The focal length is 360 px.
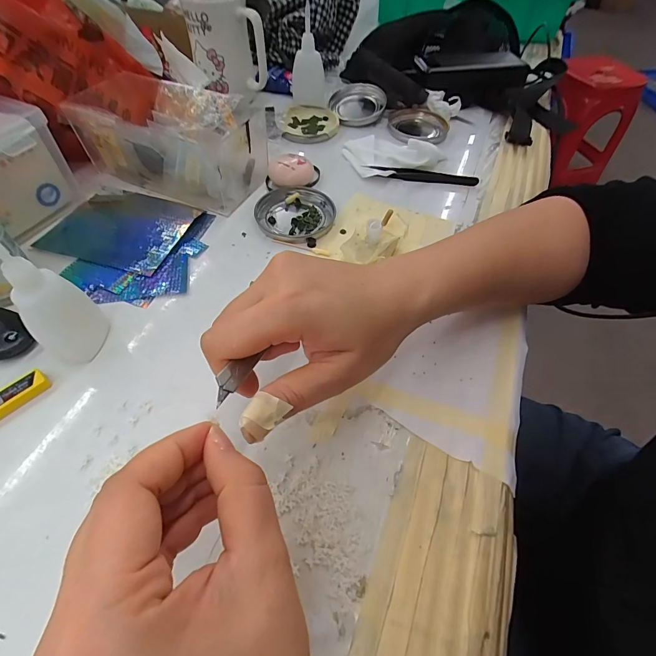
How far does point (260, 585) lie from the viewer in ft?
0.390

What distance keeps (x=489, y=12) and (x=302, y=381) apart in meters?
0.628

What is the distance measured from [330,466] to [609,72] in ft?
6.739

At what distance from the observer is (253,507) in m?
0.133

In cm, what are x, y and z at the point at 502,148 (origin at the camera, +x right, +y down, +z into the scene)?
(22.1, -22.7, 45.5)

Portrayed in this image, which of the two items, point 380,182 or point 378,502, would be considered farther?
point 380,182

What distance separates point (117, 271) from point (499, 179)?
0.410 m

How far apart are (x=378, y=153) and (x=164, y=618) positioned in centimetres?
44.8

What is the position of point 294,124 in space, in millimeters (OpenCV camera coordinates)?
(-45, -272, 478)

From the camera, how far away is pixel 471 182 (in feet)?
1.334

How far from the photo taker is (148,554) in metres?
0.107

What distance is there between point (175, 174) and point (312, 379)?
283 mm

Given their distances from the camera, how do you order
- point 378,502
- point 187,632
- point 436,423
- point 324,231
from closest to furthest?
point 187,632 < point 378,502 < point 436,423 < point 324,231

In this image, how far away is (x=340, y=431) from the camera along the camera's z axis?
240 mm

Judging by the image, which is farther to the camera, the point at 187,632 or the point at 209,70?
the point at 209,70

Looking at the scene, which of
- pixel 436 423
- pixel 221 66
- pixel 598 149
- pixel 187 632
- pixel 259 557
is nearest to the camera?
pixel 187 632

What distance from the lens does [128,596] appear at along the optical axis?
9.7cm

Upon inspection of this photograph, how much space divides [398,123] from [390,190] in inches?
5.67

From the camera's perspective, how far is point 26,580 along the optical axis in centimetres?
18.9

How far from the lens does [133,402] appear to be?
246 mm

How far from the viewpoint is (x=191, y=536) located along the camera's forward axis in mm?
155

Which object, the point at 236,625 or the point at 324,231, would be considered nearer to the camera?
the point at 236,625

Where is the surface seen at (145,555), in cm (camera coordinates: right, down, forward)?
(-5.4, 6.7, 10.6)
